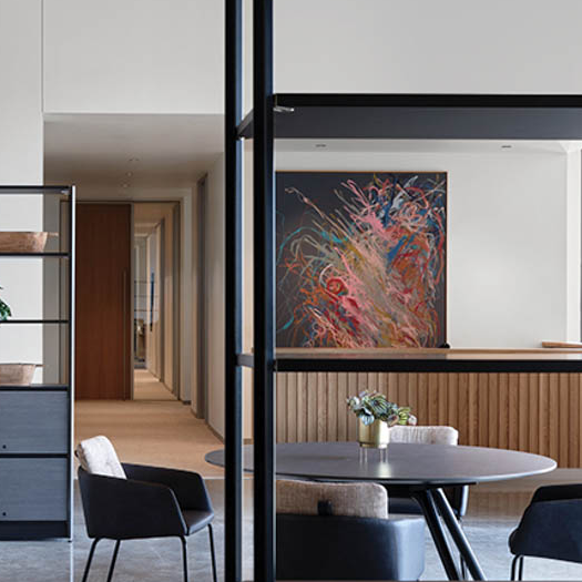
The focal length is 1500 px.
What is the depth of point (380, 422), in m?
6.232
